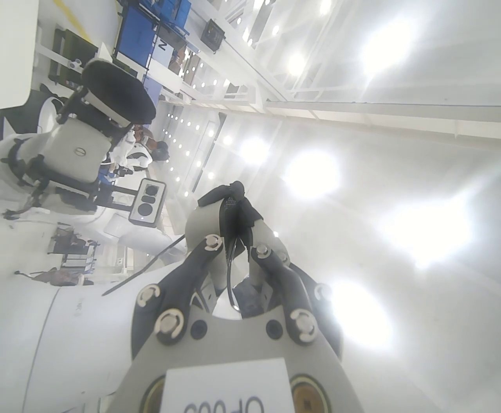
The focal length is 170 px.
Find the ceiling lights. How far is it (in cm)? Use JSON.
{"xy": [313, 172], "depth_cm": 411.7}
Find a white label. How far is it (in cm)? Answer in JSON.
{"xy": [228, 387], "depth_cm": 4.8}
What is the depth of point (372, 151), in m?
3.478
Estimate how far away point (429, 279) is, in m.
2.737
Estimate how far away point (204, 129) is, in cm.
703.4
